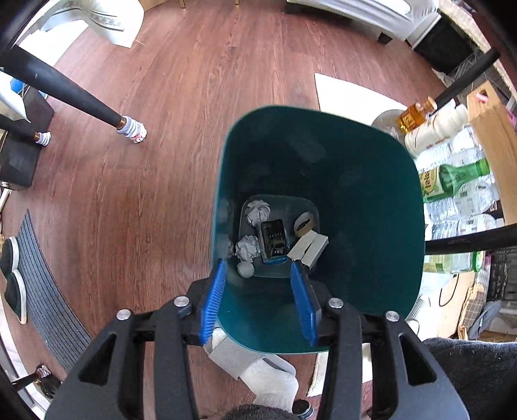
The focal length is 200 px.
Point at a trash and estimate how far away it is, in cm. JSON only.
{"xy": [257, 212], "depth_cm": 39.7}
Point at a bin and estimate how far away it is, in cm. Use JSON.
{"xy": [358, 175], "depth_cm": 26.8}
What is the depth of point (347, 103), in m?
0.505
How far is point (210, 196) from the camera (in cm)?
43.5
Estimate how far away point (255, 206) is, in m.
0.404
